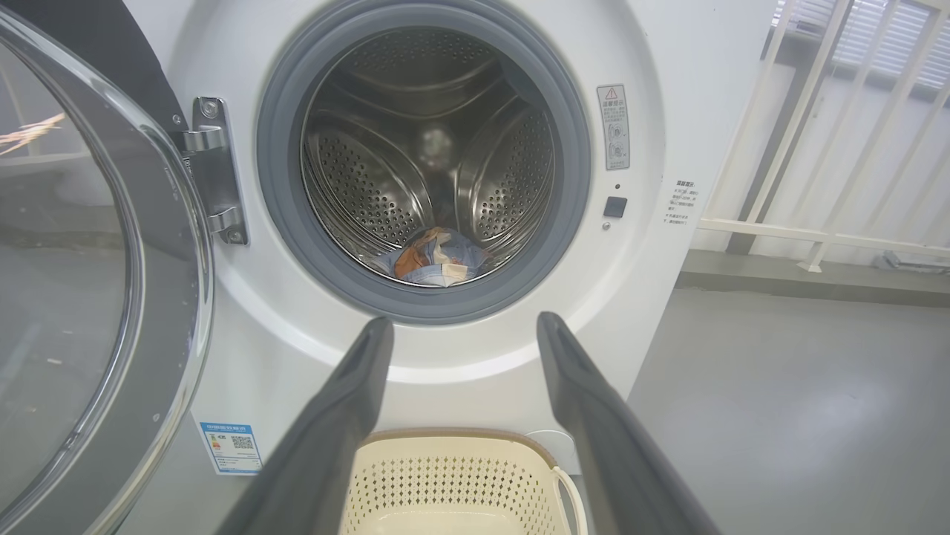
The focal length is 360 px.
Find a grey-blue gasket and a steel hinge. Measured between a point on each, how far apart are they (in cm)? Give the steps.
Grey-blue gasket: pixel (286, 148), depth ≈ 34.1 cm
Steel hinge: pixel (214, 171), depth ≈ 32.9 cm
Difference across the image ≈ 6.7 cm
Depth difference = 34.1 − 32.9 = 1.2 cm
Straight-line distance = √(difference across the image² + depth difference²) = √(6.7² + 1.2²) = 6.8 cm
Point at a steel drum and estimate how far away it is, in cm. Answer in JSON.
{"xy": [431, 148], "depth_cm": 68.3}
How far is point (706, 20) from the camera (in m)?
0.302
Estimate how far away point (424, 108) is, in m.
0.650
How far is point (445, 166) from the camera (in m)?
0.698
